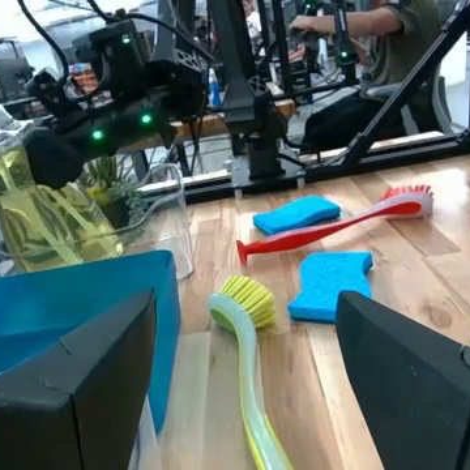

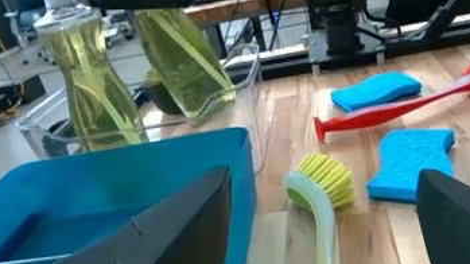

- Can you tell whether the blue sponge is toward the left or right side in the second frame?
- right
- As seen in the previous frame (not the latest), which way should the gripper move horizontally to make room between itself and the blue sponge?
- left
